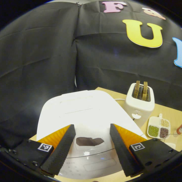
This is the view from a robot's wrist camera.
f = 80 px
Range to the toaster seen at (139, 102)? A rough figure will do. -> Approximately 304mm.
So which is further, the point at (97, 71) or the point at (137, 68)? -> The point at (97, 71).
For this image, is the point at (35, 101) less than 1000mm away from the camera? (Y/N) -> Y.
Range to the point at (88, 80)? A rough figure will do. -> Approximately 860mm.
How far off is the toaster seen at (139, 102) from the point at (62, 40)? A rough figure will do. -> Approximately 848mm.
